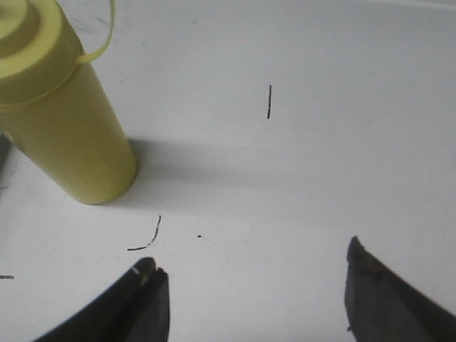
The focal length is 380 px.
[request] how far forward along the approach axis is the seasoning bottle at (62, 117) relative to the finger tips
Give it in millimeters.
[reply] Roughly 109 mm ahead of the tips.
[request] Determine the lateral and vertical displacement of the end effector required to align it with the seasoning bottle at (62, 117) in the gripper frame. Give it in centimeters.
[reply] Move 10.3 cm to the left and 2.8 cm up.
